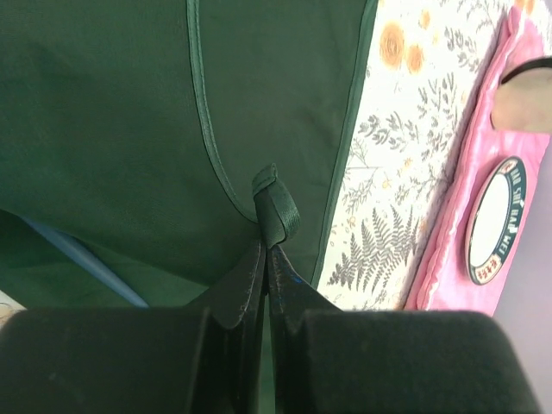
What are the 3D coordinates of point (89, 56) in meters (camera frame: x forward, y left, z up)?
(0.160, 0.086, 0.074)

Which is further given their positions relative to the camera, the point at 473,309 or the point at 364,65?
the point at 473,309

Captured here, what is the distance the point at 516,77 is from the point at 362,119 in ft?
0.865

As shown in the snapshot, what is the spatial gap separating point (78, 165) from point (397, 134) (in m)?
0.283

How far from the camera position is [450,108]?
389mm

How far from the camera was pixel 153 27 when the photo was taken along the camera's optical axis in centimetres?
17.5

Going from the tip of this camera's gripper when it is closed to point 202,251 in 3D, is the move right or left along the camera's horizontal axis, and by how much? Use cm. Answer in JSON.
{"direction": "left", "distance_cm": 4.2}

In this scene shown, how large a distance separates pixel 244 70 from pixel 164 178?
0.278ft

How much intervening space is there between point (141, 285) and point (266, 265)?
11.3 cm

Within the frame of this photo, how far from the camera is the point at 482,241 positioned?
0.522 meters

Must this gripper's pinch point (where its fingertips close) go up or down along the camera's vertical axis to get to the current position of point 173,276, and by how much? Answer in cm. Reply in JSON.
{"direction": "down", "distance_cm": 2.4}

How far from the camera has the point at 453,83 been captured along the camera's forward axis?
0.381 metres

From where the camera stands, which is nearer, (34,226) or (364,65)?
(34,226)

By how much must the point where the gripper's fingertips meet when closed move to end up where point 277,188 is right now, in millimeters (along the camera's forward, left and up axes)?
(2, -5, 28)

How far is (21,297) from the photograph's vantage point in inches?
6.40

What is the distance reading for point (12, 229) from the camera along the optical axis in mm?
155

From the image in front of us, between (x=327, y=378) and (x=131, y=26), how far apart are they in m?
0.191

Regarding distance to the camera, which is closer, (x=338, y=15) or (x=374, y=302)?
(x=338, y=15)

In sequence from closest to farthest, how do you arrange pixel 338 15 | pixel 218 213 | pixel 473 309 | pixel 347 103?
pixel 218 213 → pixel 338 15 → pixel 347 103 → pixel 473 309

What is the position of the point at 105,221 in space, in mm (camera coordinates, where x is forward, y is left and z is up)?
(180, 88, -6)

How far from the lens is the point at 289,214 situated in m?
0.147

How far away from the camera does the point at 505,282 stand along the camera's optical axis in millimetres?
674

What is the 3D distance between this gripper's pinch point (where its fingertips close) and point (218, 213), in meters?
0.082

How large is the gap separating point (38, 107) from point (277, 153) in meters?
0.144

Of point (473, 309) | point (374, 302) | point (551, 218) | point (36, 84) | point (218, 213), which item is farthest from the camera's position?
point (551, 218)

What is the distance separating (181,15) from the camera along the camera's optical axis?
0.182 m

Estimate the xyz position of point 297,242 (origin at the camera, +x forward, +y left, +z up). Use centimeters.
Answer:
(27.5, -2.3, -2.6)
